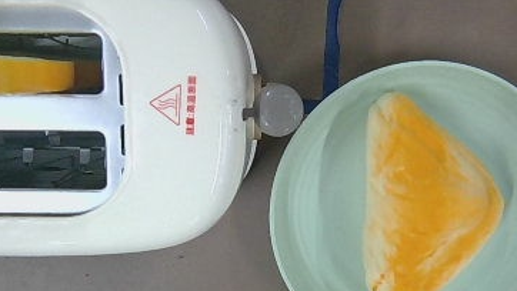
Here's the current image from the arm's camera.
How broad is the small round grey knob at column 279, row 111?
Answer: Approx. 2.1 centimeters.
